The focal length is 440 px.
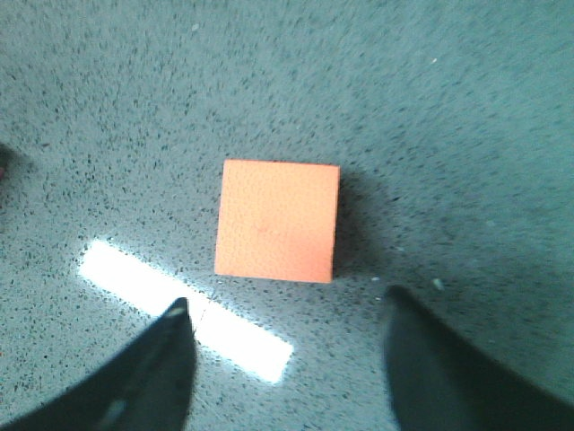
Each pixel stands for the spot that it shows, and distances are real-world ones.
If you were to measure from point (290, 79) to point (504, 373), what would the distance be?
0.226 meters

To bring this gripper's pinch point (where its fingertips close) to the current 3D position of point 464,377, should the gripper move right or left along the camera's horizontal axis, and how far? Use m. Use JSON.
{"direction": "right", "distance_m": 0.028}

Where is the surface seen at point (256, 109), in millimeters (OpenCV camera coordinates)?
(-21, -59, 271)

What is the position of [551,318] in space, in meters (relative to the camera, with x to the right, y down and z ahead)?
(0.142, 0.061, 0.242)

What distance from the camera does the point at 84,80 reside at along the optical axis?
282 millimetres

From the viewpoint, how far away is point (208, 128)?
0.272 m

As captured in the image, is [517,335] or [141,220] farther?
[141,220]

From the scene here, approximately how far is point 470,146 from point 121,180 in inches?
8.28

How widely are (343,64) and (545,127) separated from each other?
0.123 meters

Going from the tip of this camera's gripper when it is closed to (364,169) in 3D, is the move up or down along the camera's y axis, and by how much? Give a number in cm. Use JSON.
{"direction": "up", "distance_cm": 5.4}

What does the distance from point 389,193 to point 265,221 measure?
0.298 feet

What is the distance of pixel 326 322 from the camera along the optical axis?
252mm

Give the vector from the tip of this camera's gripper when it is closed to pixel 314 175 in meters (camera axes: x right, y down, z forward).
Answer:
(0.010, -0.046, 0.086)

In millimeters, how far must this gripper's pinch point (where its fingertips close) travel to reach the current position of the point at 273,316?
142

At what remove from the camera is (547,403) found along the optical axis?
65 mm

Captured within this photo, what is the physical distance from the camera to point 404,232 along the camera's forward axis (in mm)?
255

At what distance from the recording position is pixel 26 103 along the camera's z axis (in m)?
0.284

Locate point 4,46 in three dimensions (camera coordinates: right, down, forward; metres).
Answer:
(-0.187, -0.104, 0.289)

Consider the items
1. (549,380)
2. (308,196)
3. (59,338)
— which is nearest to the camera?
(308,196)

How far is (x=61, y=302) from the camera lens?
0.266m

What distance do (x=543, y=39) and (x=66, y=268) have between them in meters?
0.315

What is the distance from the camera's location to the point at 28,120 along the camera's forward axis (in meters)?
0.282

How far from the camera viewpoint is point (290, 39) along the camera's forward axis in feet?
0.899

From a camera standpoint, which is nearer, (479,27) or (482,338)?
(482,338)

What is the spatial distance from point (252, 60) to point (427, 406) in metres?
0.236

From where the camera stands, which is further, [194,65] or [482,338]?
[194,65]

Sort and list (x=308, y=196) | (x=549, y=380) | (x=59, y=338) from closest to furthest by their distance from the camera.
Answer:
1. (x=308, y=196)
2. (x=549, y=380)
3. (x=59, y=338)
